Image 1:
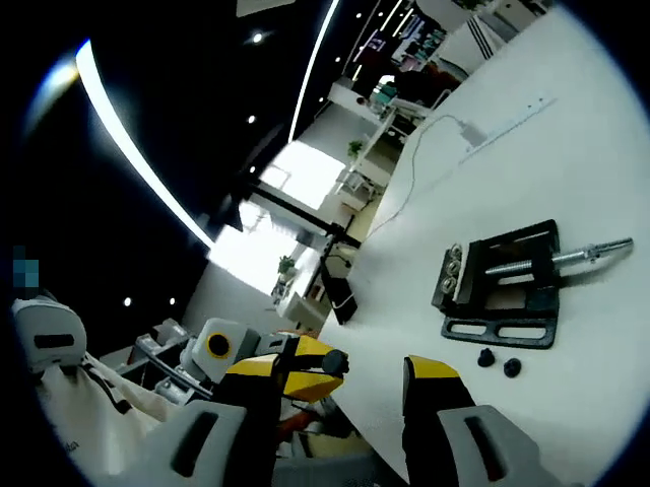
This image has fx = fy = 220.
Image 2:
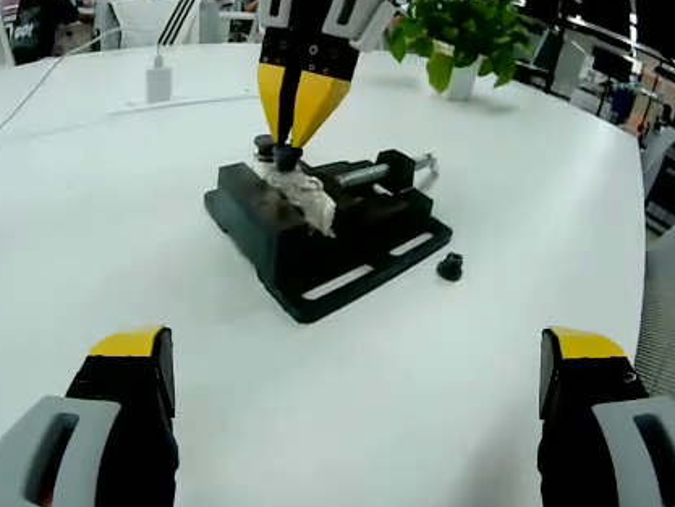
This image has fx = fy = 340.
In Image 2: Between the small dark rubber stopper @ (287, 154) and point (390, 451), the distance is 164 millimeters.
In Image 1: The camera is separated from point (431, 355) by 243 millimeters.
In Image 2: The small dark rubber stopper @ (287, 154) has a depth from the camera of 188 millimeters.
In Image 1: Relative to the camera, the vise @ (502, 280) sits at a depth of 175 millimeters.
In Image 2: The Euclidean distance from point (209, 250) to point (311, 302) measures 77 millimeters.
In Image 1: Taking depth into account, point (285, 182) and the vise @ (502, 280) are 4822 millimeters apart.
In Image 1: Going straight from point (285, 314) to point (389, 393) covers 2013 millimeters.
